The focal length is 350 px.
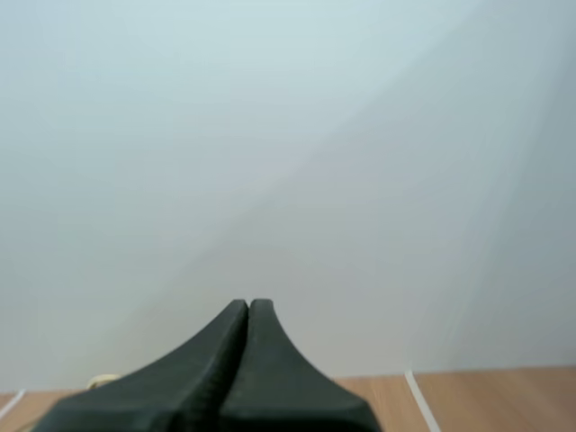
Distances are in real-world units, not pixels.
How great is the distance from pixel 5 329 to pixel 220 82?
19.48 inches

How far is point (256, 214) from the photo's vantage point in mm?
484

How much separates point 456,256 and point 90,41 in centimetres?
56.3

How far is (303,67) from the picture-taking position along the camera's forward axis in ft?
1.449

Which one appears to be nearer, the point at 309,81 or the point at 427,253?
the point at 309,81

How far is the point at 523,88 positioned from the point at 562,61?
0.056m

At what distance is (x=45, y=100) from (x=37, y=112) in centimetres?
2.1

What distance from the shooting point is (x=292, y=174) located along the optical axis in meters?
0.471

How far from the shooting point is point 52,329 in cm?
52.7

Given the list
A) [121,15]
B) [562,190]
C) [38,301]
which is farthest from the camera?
[38,301]

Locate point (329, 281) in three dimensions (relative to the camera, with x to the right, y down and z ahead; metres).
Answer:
(0.057, 0.089, 0.503)

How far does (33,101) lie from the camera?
0.451m

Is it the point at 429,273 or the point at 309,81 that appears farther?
the point at 429,273

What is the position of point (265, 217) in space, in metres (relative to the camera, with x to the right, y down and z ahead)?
(-0.035, -0.003, 0.484)

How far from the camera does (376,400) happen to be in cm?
48.5

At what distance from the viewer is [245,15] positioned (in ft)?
1.404

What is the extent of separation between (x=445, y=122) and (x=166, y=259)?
427mm

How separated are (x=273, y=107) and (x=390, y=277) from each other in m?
0.287

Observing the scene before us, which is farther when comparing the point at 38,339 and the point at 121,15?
the point at 38,339

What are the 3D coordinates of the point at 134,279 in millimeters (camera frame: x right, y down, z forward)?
(-227, 88, 507)

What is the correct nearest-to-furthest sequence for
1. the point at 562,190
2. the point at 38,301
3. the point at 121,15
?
the point at 121,15 → the point at 562,190 → the point at 38,301

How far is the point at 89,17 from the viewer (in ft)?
1.403

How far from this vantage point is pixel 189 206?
48.3 centimetres
